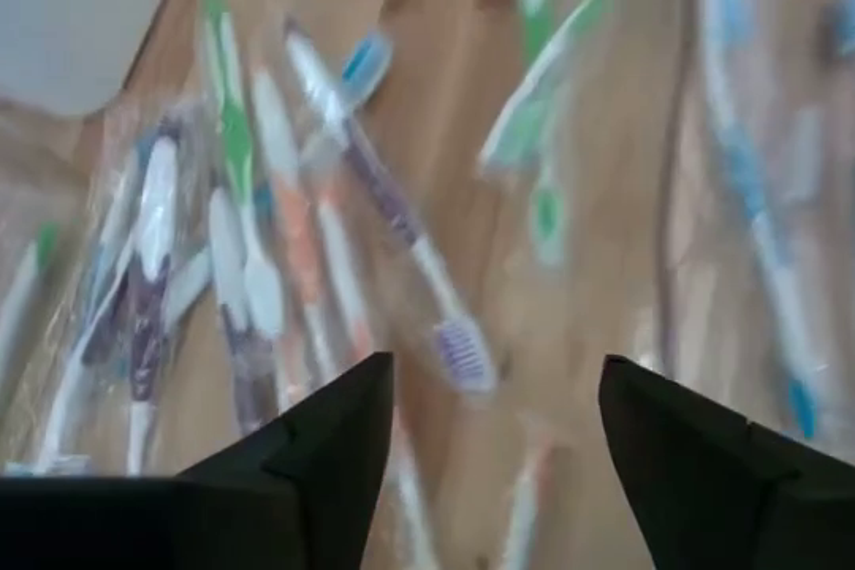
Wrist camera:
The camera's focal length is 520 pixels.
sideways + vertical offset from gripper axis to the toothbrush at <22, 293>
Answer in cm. left: 19.8, then down: 2.5
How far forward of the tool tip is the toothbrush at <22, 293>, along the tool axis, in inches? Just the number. 4.4
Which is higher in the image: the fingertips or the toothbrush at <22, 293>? the toothbrush at <22, 293>
